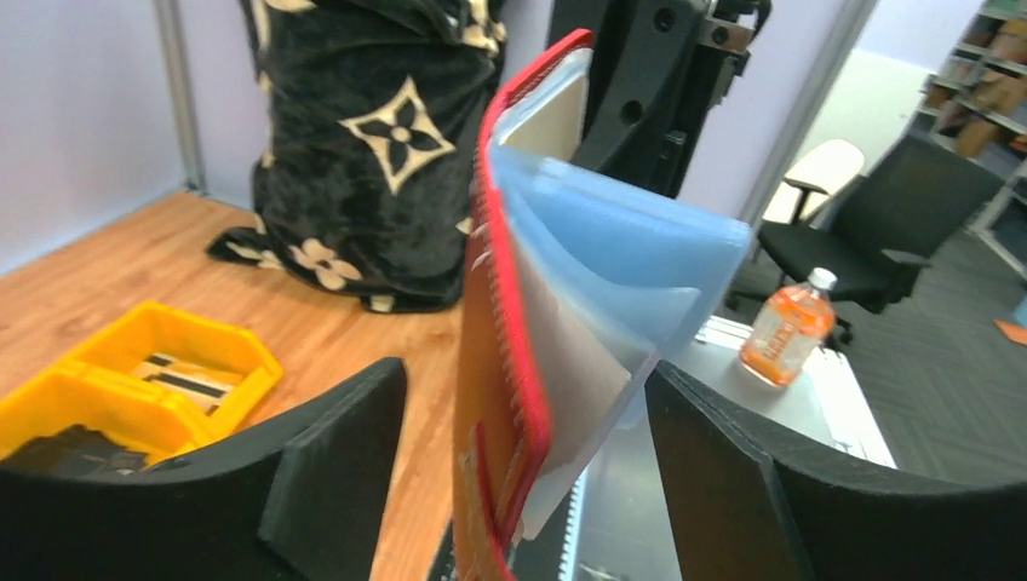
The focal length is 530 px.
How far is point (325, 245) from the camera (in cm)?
75.6
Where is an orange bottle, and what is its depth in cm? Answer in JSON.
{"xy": [793, 326], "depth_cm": 80.3}
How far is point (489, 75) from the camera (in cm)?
71.9
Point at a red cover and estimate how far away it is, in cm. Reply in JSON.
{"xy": [511, 456], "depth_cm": 9.8}
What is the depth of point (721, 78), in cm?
20.4
